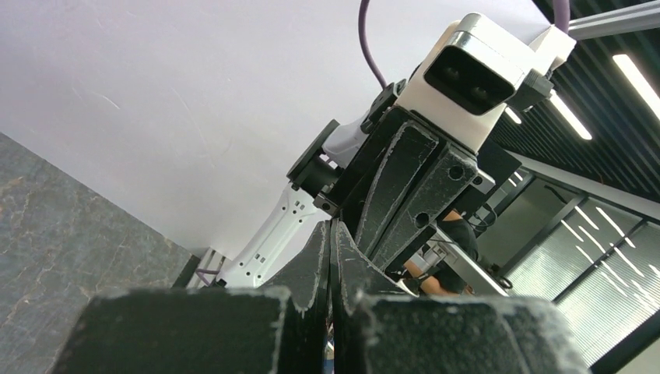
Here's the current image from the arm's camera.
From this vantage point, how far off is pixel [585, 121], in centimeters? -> 329.0
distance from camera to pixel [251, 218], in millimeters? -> 832
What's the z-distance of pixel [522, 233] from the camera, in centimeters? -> 444.1
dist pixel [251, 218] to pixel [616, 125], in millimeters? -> 3590
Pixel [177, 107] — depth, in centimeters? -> 73.8
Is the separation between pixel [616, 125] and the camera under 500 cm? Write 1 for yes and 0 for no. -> 1
